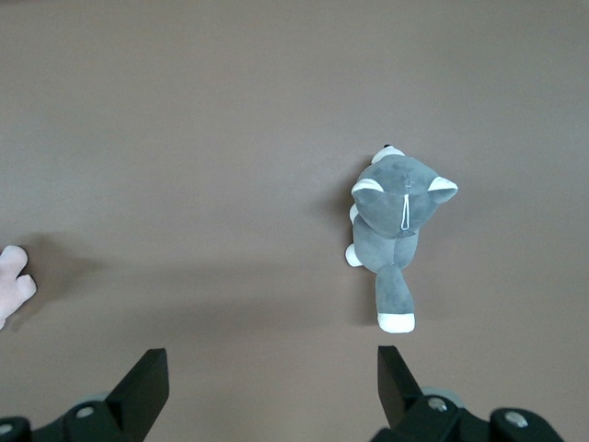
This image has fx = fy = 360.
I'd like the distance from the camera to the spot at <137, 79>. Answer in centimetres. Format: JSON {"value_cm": 60}
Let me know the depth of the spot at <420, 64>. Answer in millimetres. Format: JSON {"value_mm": 608}
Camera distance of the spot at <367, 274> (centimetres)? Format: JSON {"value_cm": 62}
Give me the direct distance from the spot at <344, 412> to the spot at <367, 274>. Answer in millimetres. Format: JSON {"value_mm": 253}
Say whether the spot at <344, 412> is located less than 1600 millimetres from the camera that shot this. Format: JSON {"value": true}
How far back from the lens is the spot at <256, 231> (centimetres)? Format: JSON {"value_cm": 62}
